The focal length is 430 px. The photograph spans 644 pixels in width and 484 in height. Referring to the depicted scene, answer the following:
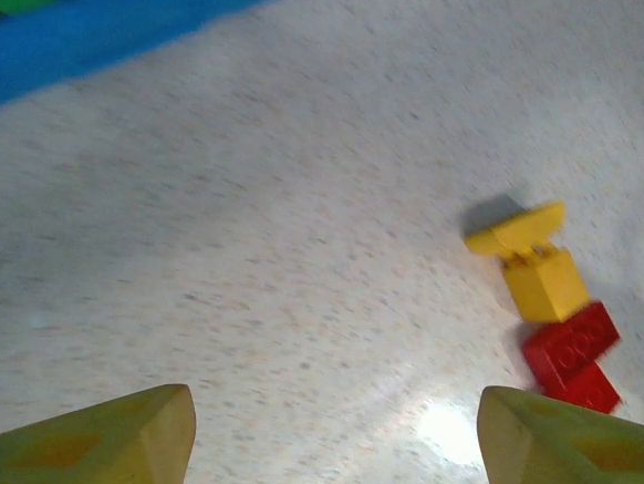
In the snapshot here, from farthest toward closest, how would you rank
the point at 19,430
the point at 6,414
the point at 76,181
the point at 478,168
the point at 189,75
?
the point at 478,168
the point at 189,75
the point at 76,181
the point at 6,414
the point at 19,430

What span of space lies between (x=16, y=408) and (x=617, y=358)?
384mm

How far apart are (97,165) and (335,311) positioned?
0.153 meters

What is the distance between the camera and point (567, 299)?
272 mm

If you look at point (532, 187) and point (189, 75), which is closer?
point (189, 75)

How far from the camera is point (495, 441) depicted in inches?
3.29

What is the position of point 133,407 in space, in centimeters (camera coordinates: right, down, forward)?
(-3.5, 3.0, 7.8)

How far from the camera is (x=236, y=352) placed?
0.234 m

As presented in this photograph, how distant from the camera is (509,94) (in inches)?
12.93

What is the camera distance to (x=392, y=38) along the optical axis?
30.3 cm

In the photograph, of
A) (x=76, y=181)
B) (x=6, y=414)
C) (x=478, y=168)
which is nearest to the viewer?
(x=6, y=414)

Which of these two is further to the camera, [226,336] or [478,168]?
[478,168]

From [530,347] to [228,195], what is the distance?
0.218 meters

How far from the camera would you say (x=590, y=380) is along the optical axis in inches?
10.88

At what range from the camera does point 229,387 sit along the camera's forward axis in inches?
9.04

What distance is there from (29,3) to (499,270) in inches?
11.96

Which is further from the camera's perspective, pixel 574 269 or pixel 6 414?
pixel 574 269

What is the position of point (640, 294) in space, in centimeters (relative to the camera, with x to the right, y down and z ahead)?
(25.3, 4.1, 33.5)

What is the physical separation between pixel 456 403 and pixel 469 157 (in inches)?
6.61

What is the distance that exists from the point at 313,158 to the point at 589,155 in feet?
0.770

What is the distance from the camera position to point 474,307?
286 millimetres

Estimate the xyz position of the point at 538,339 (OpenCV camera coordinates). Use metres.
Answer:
(0.145, 0.065, 0.284)

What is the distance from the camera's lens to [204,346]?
0.229 meters
